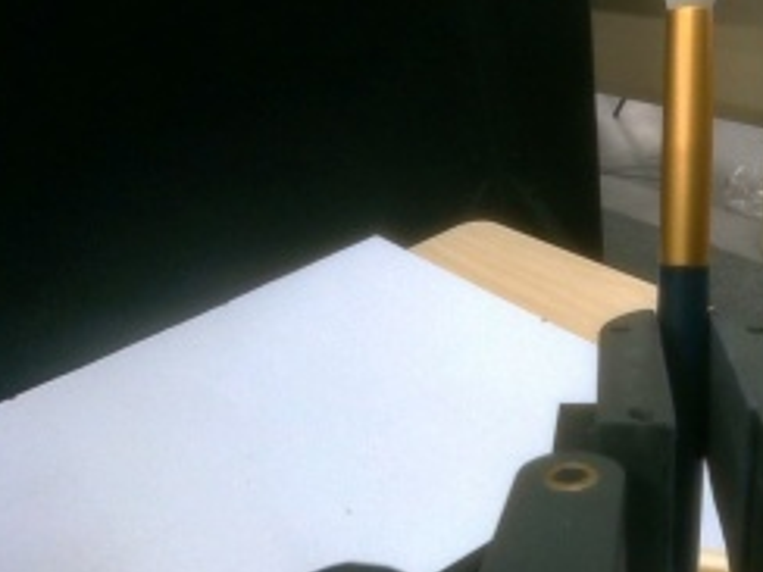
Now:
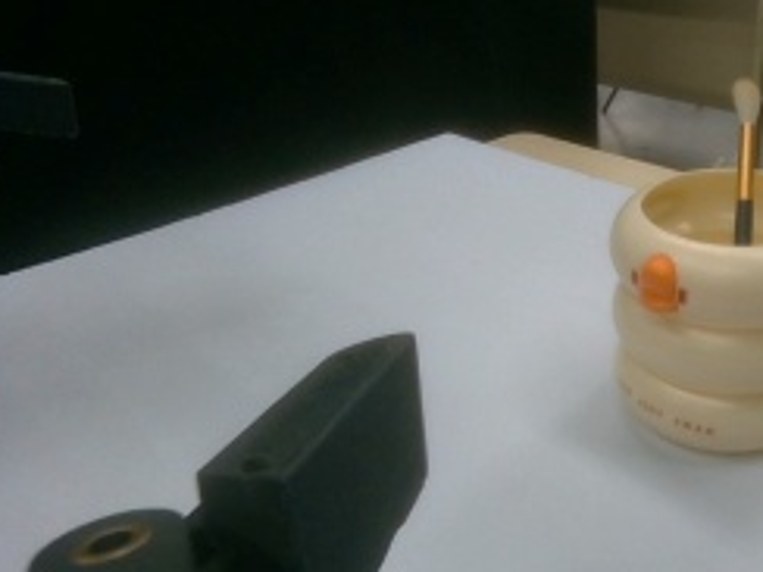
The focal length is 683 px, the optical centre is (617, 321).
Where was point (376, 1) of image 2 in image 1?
[320, 43]
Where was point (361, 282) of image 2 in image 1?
[178, 553]
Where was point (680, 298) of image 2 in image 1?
out of view
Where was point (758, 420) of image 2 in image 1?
out of view
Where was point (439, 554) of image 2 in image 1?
out of view
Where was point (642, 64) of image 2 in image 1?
[650, 73]
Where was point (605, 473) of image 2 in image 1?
out of view
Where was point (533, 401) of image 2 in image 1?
out of view
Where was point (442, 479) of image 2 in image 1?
out of view
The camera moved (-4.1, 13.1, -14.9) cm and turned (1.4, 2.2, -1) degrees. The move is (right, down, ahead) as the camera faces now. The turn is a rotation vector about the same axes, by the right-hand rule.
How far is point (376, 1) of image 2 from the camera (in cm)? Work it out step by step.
Same point in image 1: (320, 43)
Lens distortion: small
Corrected for the turn = (320, 43) rotated by (-1.4, -2.2, 1) degrees = (296, 52)
Disparity in x = 296 - 376 = -80 px
Pixels from centre = 296 - 617 = -321 px
Depth = (focal length × move right - pixels from centre × move ahead) / disparity = (683 × (-4.1) - (-321) × (-14.9)) / (-80) = (-2800.3 - 4782.9) / (-80) = -7583.2 / (-80) = 94.8 cm
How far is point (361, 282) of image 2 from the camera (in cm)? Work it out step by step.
Same point in image 1: (178, 553)
Lens distortion: small
Corrected for the turn = (178, 553) rotated by (-1.4, -2.2, 1) degrees = (132, 570)
Disparity in y = 570 - 282 = 288 px
Pixels from centre = 570 - 321 = 249 px
Depth = (focal length × move down - pixels from centre × move ahead) / disparity = (683 × 13.1 - 249 × (-14.9)) / 288 = (8947.3 - (-3710.1)) / 288 = 12657.4 / 288 = 43.9 cm
